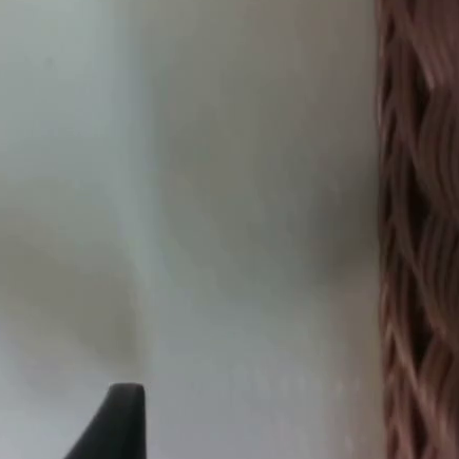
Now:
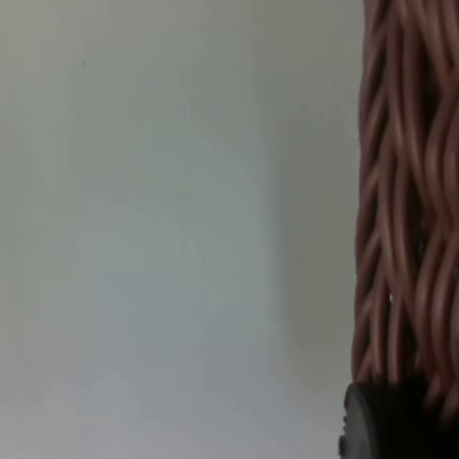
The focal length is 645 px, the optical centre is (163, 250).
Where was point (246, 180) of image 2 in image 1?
out of view
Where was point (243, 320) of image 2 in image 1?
out of view
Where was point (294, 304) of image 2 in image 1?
out of view
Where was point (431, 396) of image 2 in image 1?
on the gripper
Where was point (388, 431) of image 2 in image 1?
on the gripper
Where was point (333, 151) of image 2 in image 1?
out of view
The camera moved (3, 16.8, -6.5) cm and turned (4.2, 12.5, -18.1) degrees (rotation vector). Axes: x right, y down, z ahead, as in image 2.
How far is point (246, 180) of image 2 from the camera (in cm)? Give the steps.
Same point in image 1: out of view, so can't triangulate
Depth ≈ 26.7 cm
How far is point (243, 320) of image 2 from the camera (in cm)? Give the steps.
Same point in image 1: out of view, so can't triangulate
Depth ≈ 27.8 cm
